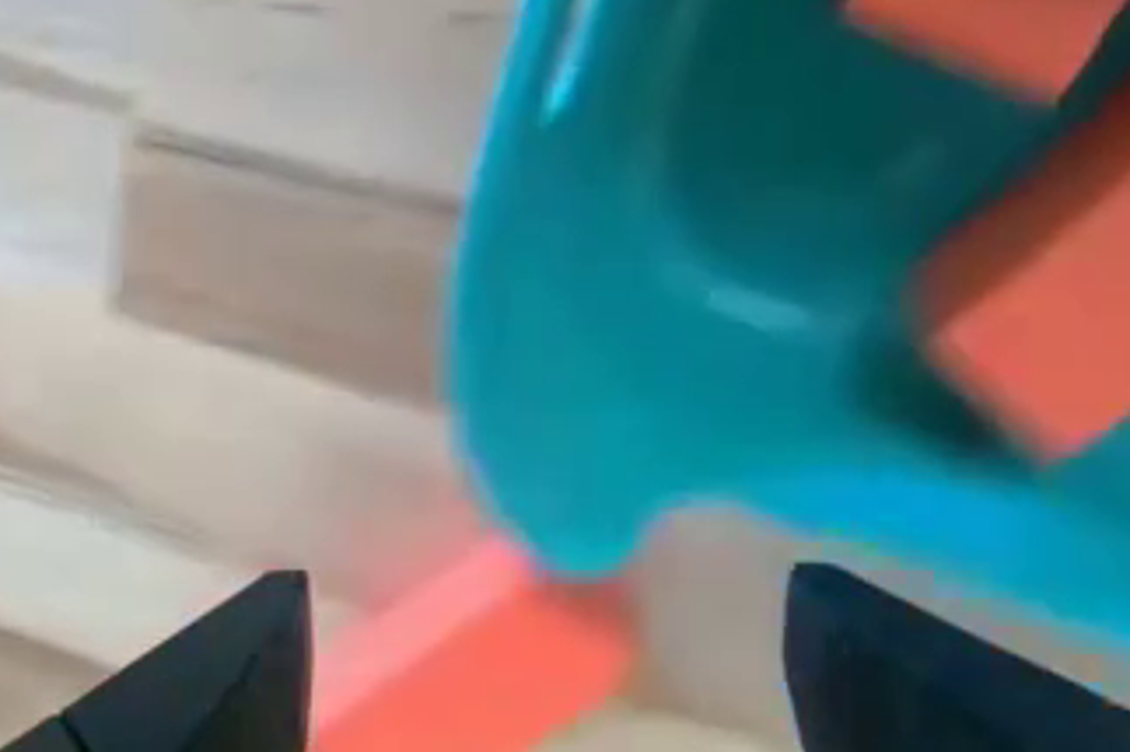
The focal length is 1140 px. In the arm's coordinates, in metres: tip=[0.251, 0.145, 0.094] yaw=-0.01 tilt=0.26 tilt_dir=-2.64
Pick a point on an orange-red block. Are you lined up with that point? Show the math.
Orange-red block: at (456, 676)
Spot straight below the gripper: (643, 273)
Error right in the image ≈ -0.026 m
Error up in the image ≈ -0.075 m
Image right, in the arm's axes = (cos(yaw), sin(yaw)) = (cos(-0.01), sin(-0.01)) = (1.000, -0.010)
Image up, in the arm's axes = (-sin(yaw), cos(yaw)) = (0.010, 1.000)
Move = error right × image right + error up × image up = -0.026 × (1.000, -0.010) + (-0.075) × (0.010, 1.000) = (-0.027, -0.075) m
New position = tip + move = (0.251, 0.145) + (-0.027, -0.075) = (0.224, 0.070) m
Length of the move = √((-0.027)² + (-0.075)²) = 0.080 m
Lined up (within 0.02 m)? 0.080 ≥ 0.02, so no
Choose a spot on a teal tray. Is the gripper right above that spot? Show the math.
Teal tray: at (736, 159)
Spot straight below the gripper: (643, 273)
Error right in the image ≈ 0.013 m
Error up in the image ≈ 0.018 m
Image right, in the arm's axes = (cos(yaw), sin(yaw)) = (cos(-0.01), sin(-0.01)) = (1.000, -0.010)
Image up, in the arm's axes = (-sin(yaw), cos(yaw)) = (0.010, 1.000)
Move = error right × image right + error up × image up = 0.013 × (1.000, -0.010) + 0.018 × (0.010, 1.000) = (0.013, 0.018) m
New position = tip + move = (0.251, 0.145) + (0.013, 0.018) = (0.264, 0.163) m
Length of the move = √(0.013² + 0.018²) = 0.022 m
Lined up (within 0.02 m)? 0.022 ≥ 0.02, so no
